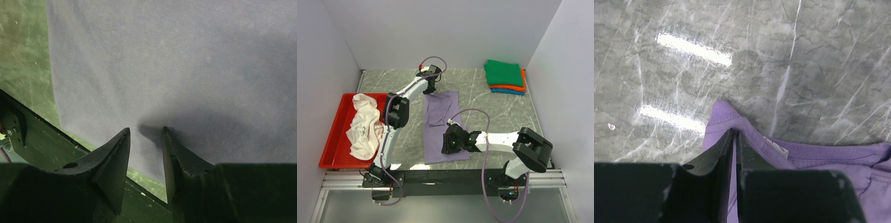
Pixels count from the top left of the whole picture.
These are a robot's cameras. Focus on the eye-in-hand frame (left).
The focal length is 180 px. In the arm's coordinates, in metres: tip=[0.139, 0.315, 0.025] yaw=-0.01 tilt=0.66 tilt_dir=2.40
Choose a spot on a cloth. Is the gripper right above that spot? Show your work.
Cloth: at (186, 61)
Spot straight below the gripper: (153, 125)
Gap right in the picture: about 0.025 m
Gap up in the picture: about 0.057 m
Picture right, in the arm's axes = (cos(yaw), sin(yaw)) = (cos(-0.01), sin(-0.01)) = (1.000, -0.010)
Picture up, in the arm's axes = (-sin(yaw), cos(yaw)) = (0.010, 1.000)
Move = gap right * picture right + gap up * picture up = 0.025 * (1.000, -0.010) + 0.057 * (0.010, 1.000) = (0.026, 0.057) m
Goal = tip + move = (0.139, 0.315) + (0.026, 0.057) = (0.165, 0.372) m
Distance to move = sqrt(0.026^2 + 0.057^2) = 0.063 m
Lined up (within 0.02 m)? 0.063 >= 0.02, so no
